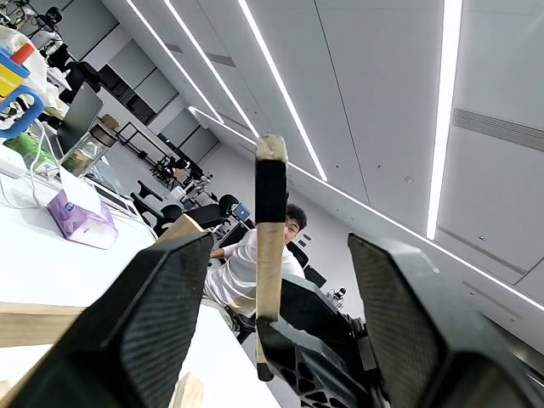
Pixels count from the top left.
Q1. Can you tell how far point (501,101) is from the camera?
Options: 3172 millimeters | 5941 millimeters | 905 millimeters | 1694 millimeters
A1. 1694 millimeters

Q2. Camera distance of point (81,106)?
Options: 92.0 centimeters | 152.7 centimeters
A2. 92.0 centimeters

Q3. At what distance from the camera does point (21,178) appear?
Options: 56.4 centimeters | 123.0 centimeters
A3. 56.4 centimeters

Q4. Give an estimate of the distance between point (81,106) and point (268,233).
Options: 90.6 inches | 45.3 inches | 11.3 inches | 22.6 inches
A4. 45.3 inches

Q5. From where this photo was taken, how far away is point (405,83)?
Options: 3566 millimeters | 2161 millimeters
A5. 2161 millimeters

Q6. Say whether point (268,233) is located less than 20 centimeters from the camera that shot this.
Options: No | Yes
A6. Yes

